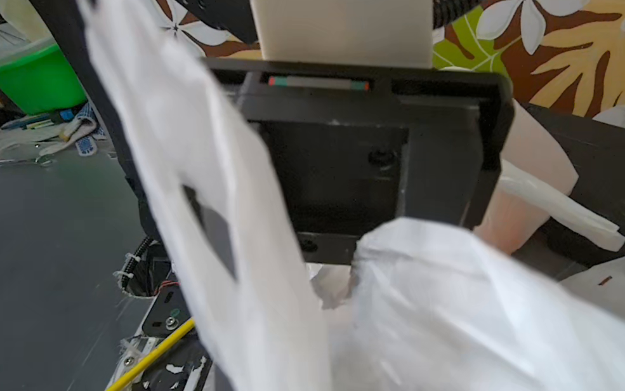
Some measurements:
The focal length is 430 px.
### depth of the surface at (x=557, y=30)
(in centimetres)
The depth is 59.4 centimetres.

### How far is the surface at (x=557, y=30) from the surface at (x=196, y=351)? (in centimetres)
Looks like 60.9 centimetres.

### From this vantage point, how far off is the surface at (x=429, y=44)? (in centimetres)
Its depth is about 11.4 centimetres.

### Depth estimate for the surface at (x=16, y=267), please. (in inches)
Approximately 23.0 inches.

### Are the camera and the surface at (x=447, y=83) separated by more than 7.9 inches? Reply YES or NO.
NO.

